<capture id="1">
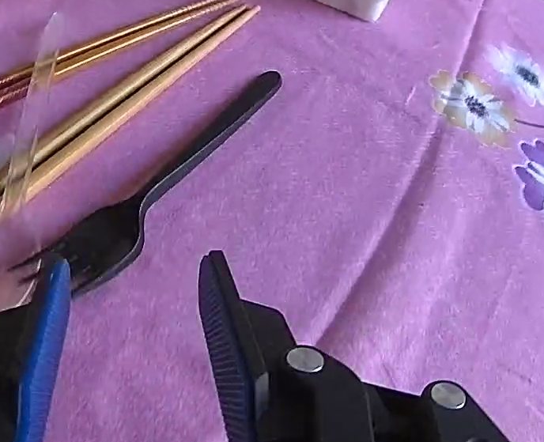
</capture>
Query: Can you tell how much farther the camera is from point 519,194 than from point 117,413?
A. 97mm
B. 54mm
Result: A.
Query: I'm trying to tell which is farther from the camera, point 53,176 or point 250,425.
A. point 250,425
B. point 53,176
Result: B.
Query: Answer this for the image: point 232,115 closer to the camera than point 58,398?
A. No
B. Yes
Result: A.
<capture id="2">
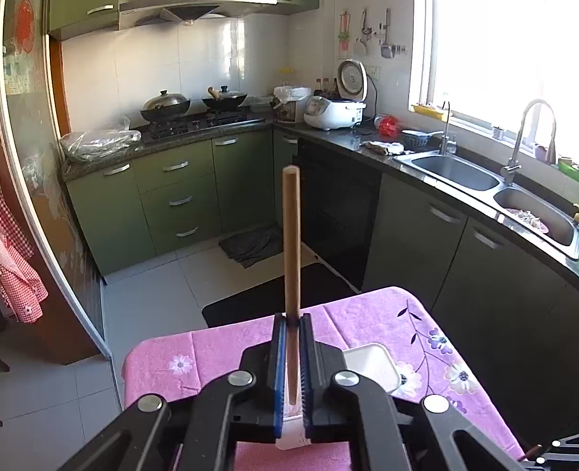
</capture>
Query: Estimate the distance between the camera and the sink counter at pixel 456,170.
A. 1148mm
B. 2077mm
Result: A.
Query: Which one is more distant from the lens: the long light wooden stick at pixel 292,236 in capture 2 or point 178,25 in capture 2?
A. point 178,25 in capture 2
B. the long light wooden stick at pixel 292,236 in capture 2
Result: A.
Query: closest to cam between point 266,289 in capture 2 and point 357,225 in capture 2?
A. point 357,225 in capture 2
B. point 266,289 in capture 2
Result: A.
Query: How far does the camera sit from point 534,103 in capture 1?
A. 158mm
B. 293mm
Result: B.
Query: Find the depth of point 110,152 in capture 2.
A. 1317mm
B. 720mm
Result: A.
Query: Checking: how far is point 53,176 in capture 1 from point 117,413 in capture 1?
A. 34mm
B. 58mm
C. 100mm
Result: C.
